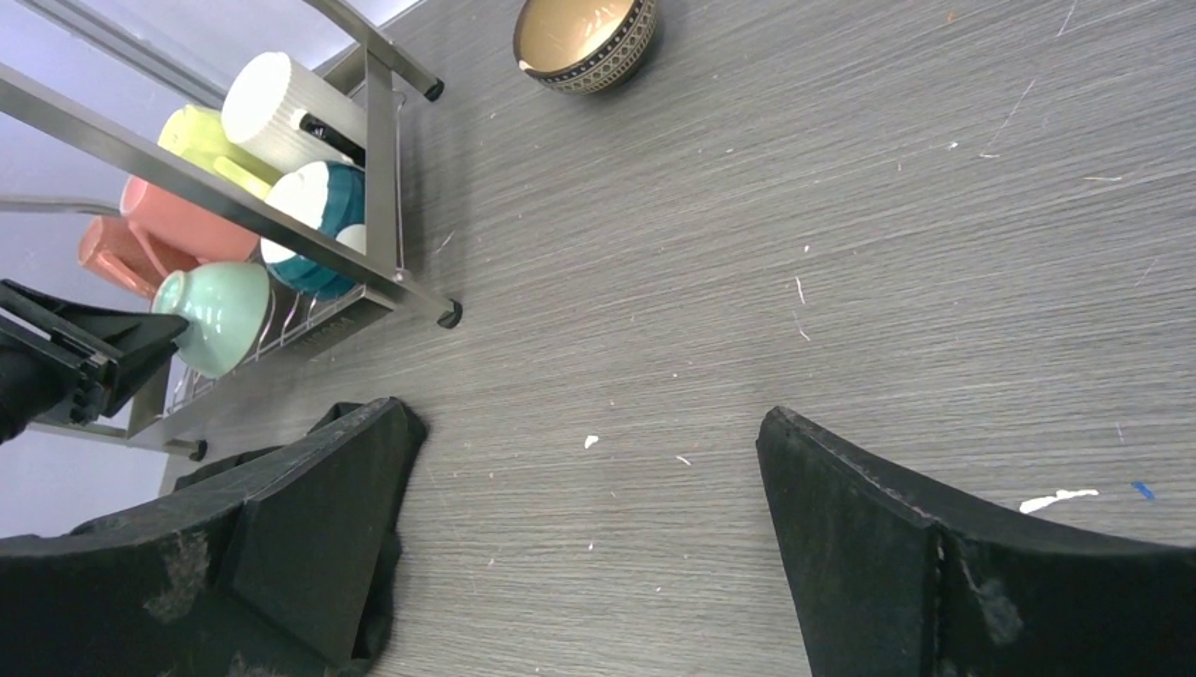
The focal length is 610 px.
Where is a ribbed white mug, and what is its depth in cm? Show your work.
Pixel: (279, 95)
Edge pixels: (234, 80), (349, 160)
Size in pixels = √((349 − 234)² + (160 − 80)²) = 140 px
True size ≈ 11.6 cm
Depth = focal length × true size ÷ size in pixels = 610 × 11.6 ÷ 140 = 50.5 cm
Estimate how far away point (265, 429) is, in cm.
59.5
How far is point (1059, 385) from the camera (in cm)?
25.7
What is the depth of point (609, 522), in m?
0.357
